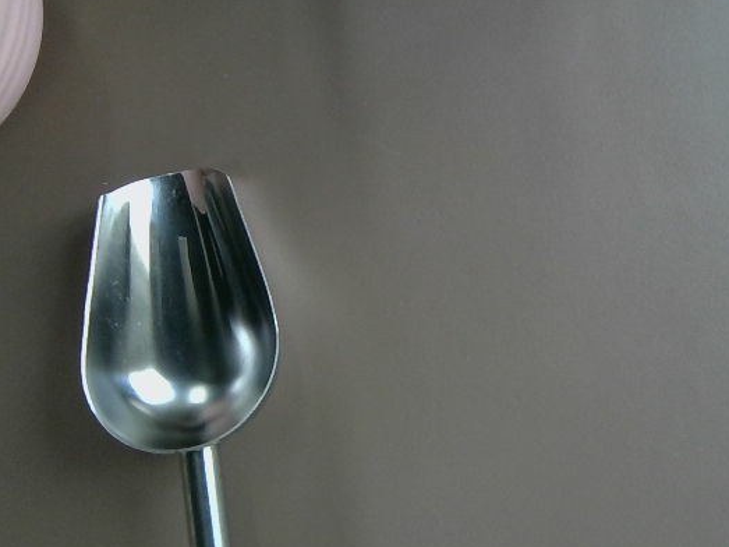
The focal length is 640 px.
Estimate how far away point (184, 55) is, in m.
0.360
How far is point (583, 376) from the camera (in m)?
0.357
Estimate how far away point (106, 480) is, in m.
0.351
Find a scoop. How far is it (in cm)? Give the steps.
Position in the image: (180, 338)
Edges: (81, 378), (273, 378)
Span in pixels = 273 − 81 = 192 px
Real span ≈ 9.2 cm
Depth = focal length × real span / span in pixels = 640 × 9.2 / 192 = 30.7 cm
